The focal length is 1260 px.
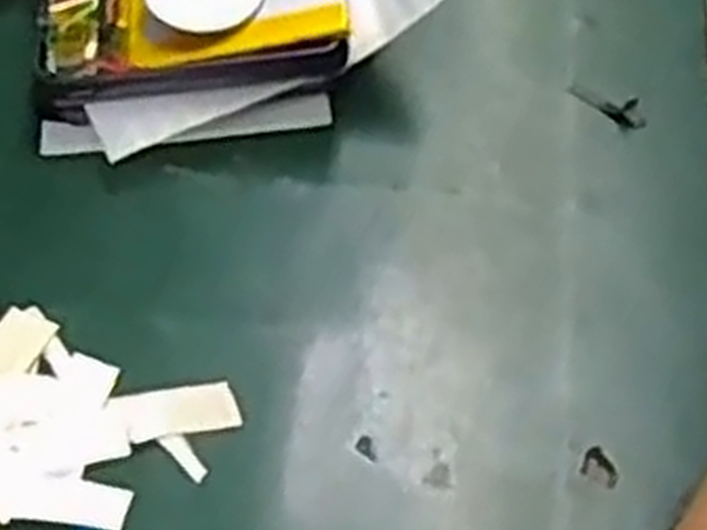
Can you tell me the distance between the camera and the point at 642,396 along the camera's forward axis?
0.387 metres

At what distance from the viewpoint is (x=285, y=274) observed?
15.97 inches

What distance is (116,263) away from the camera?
405 millimetres

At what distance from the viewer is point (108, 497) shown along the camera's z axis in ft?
1.178

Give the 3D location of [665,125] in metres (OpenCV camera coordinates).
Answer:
(0.110, -0.049, 0.443)

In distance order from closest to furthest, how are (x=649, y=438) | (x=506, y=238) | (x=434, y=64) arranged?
1. (x=649, y=438)
2. (x=506, y=238)
3. (x=434, y=64)

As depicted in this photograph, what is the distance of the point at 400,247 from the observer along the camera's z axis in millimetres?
412

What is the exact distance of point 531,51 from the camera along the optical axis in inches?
18.18

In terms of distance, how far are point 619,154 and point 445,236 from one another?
0.236 feet

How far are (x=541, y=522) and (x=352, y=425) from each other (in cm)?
6.1

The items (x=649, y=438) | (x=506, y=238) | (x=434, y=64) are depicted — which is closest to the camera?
(x=649, y=438)

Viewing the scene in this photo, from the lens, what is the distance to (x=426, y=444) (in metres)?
0.373

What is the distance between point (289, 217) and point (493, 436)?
101 mm

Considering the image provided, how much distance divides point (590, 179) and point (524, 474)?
4.42 inches

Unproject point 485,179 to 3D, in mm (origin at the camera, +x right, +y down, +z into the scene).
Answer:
(45, -29, 427)

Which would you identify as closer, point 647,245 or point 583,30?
point 647,245

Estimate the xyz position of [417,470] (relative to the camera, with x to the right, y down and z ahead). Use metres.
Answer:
(0.018, 0.059, 0.368)

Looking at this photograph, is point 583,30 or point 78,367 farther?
point 583,30

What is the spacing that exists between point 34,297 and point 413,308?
119 mm

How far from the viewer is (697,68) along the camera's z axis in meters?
0.457

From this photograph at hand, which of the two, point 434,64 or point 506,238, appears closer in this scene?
point 506,238

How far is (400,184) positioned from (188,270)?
0.078m

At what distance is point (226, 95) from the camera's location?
42.3cm
